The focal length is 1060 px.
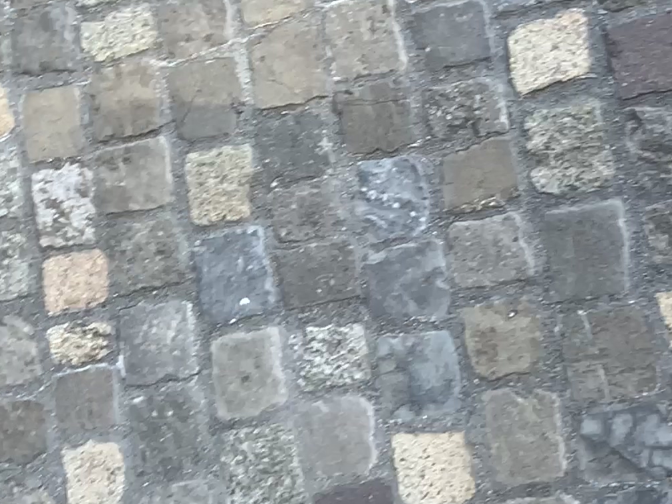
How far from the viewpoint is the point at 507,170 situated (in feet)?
3.95

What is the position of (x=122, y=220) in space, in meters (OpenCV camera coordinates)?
(-0.27, -0.04, 1.36)

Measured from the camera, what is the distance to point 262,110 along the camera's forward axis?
1310mm

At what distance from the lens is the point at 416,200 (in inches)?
48.6

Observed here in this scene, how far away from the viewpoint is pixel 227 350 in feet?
4.25

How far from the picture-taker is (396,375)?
1224 mm

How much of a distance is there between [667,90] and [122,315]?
2.32 ft

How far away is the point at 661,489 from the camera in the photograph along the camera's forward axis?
1.12m

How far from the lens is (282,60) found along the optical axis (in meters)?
1.31

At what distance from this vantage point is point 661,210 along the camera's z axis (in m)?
1.15

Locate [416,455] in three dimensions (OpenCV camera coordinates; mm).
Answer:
(92, 230, 1208)

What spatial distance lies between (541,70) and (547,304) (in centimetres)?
27

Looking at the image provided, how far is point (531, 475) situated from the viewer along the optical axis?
1.17 m

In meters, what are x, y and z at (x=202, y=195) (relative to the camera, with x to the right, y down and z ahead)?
(-0.16, -0.07, 1.32)
